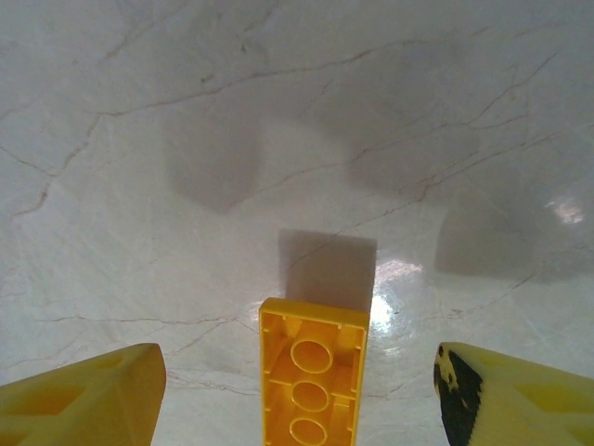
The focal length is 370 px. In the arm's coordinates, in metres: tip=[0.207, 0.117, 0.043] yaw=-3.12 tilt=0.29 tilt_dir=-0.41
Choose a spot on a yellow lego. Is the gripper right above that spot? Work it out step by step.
Yellow lego: at (312, 344)
Going straight down, the gripper lands at: (312, 324)
Error right in the picture: about 0.000 m
Error up in the picture: about -0.008 m
Picture right, in the arm's axes = (cos(yaw), sin(yaw)) = (cos(-3.12), sin(-3.12)) = (-1.000, -0.022)
Picture up, in the arm's axes = (-sin(yaw), cos(yaw)) = (0.022, -1.000)
Move = error right * picture right + error up * picture up = 0.000 * (-1.000, -0.022) + (-0.008) * (0.022, -1.000) = (0.000, 0.008) m
Target = tip + move = (0.207, 0.117) + (0.000, 0.008) = (0.207, 0.125) m
Length of the move = sqrt(0.000^2 + 0.008^2) = 0.008 m
Lined up (within 0.02 m)? 0.008 < 0.02, so yes
